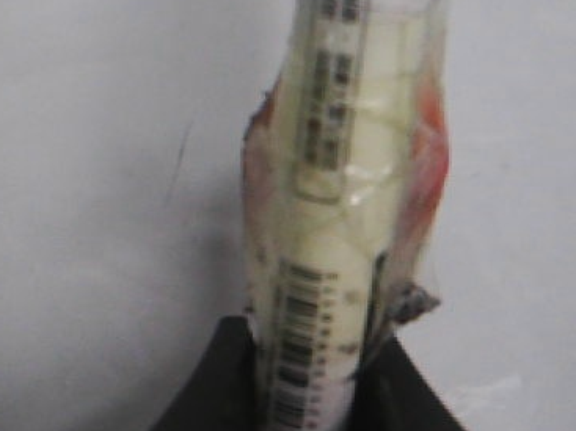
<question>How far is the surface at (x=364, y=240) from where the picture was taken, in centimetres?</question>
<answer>The camera is 9.0 centimetres from the surface at (x=364, y=240).</answer>
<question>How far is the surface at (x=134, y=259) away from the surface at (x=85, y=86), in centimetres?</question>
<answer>About 3.5 centimetres apart.</answer>
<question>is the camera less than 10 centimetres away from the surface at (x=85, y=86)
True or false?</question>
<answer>false</answer>
